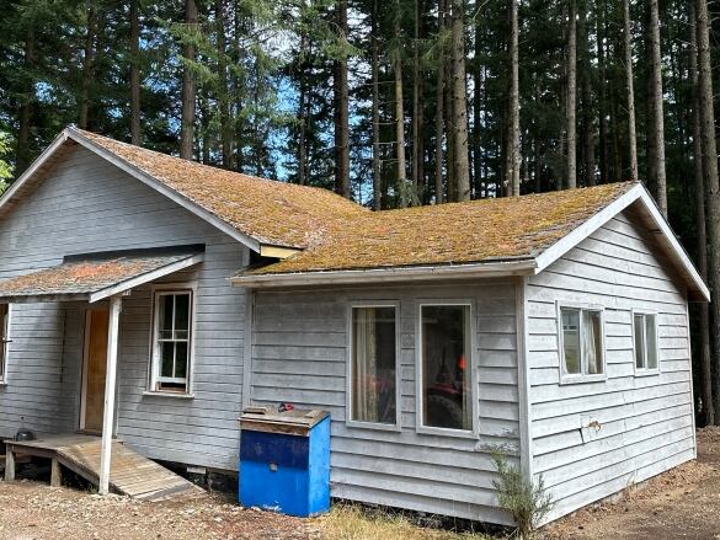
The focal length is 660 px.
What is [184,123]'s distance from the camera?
703 inches

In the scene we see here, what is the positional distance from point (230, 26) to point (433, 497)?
16799 millimetres

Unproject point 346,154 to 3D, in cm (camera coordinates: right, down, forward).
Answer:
(-43, -360, 2054)

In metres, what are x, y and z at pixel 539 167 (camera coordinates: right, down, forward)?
(7.62, -4.34, 28.30)

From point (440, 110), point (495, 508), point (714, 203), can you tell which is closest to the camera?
point (495, 508)

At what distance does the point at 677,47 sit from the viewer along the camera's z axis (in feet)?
89.9

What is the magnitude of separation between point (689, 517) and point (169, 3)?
866 inches

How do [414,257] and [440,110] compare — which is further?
[440,110]

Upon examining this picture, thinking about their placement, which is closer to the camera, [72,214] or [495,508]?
[495,508]

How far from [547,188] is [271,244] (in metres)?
24.8

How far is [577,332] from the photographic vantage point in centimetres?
813

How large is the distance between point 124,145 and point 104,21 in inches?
576

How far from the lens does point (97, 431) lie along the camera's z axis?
1055 centimetres

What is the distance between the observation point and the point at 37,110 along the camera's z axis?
77.5ft

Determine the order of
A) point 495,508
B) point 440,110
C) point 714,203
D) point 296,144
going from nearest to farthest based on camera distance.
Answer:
point 495,508 < point 714,203 < point 440,110 < point 296,144

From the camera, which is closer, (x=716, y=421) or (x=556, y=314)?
(x=556, y=314)

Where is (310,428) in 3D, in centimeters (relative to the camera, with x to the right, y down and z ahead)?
(-57, 182, 756)

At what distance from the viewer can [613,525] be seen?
7.47m

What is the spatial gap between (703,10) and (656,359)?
11254mm

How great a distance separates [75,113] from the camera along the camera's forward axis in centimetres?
2409

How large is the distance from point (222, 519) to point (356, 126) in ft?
85.4

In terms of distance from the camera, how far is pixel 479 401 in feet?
23.0

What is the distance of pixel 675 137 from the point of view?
96.3ft
